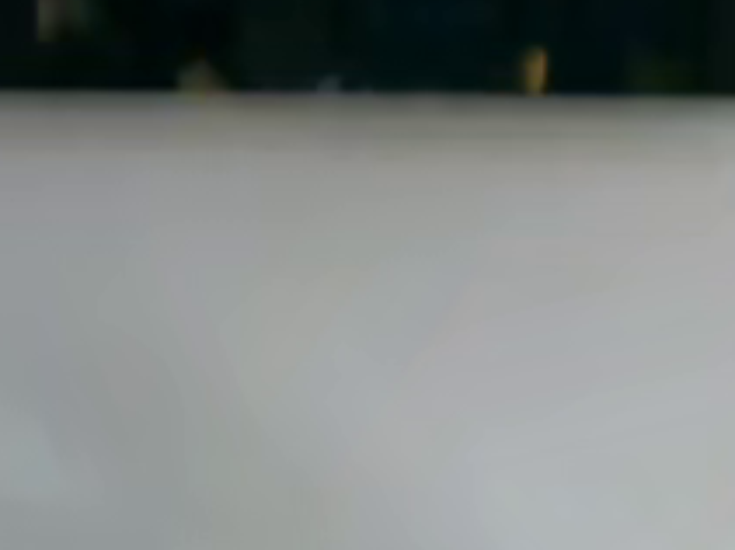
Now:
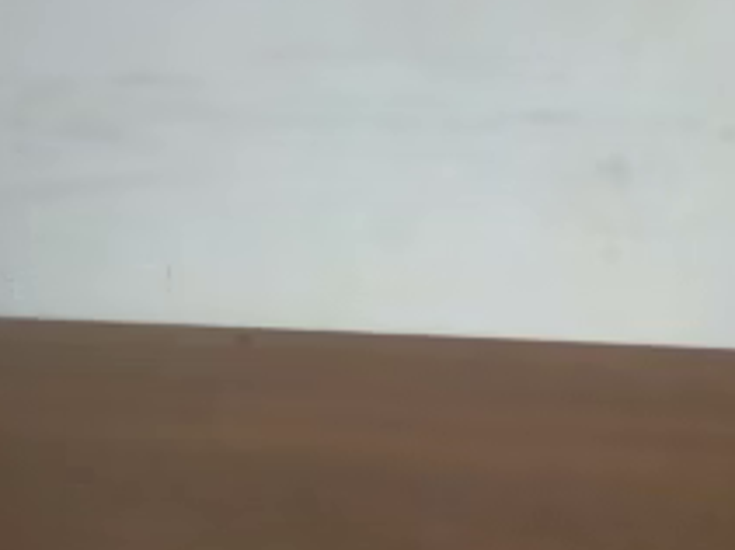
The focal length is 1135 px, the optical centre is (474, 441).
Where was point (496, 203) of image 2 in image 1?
out of view
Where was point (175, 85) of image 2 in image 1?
[201, 512]
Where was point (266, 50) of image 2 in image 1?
[287, 492]
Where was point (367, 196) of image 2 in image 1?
out of view
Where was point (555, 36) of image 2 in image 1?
[544, 506]
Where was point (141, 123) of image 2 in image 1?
[164, 541]
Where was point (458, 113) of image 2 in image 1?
out of view
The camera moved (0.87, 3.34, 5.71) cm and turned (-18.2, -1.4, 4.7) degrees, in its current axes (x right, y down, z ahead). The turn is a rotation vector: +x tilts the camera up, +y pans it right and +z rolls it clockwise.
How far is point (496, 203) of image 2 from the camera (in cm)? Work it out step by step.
In image 1: out of view, so can't triangulate
Depth by eye ≈ 61.5 cm
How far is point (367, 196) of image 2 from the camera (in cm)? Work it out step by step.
In image 1: out of view, so can't triangulate
Depth by eye ≈ 62.9 cm
